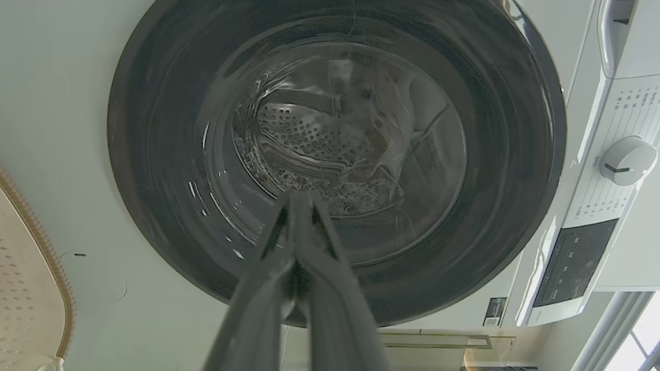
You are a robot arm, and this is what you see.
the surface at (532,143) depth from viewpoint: 15.5 in
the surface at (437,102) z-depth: 15.8 in
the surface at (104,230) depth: 18.2 in
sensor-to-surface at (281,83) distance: 16.3 in
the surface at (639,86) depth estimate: 17.0 in
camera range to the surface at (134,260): 19.3 in
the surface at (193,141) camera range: 16.5 in
